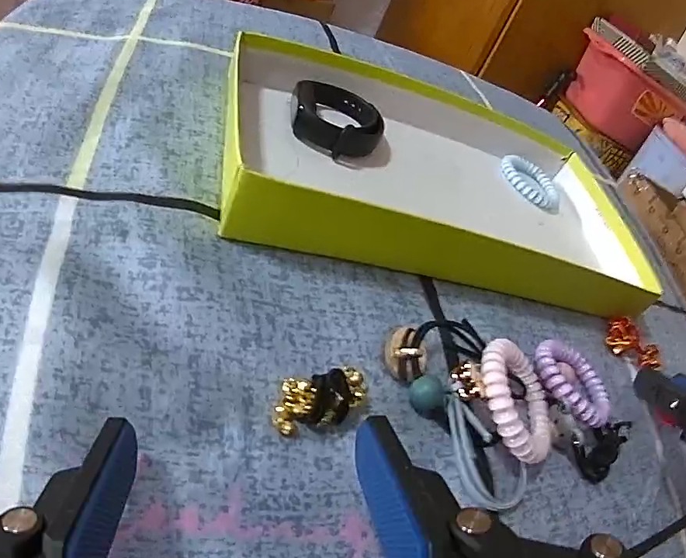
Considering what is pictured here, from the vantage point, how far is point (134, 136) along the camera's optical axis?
7.86 inches

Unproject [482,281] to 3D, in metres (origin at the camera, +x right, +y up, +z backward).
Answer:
(0.067, -0.001, -0.221)

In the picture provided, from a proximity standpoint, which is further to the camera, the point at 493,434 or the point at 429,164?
the point at 429,164

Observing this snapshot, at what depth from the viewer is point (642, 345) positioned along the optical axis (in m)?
0.273

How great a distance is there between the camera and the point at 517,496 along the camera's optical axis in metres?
0.154

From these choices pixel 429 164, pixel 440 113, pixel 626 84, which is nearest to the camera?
pixel 429 164

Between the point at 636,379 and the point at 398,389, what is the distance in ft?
0.578

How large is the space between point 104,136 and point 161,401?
132 millimetres

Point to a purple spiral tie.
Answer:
(573,383)

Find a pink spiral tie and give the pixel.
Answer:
(515, 410)

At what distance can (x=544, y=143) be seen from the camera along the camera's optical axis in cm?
34.5

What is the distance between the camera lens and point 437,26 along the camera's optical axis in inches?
50.04

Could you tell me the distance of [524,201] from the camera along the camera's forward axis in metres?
0.313

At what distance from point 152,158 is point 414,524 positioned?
18.0 centimetres

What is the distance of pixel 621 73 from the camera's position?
0.905 m

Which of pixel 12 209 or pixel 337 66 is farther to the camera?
pixel 337 66

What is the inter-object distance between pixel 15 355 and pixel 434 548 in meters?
0.123

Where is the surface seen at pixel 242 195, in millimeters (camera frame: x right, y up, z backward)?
(-35, 30, -166)

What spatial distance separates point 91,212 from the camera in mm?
161
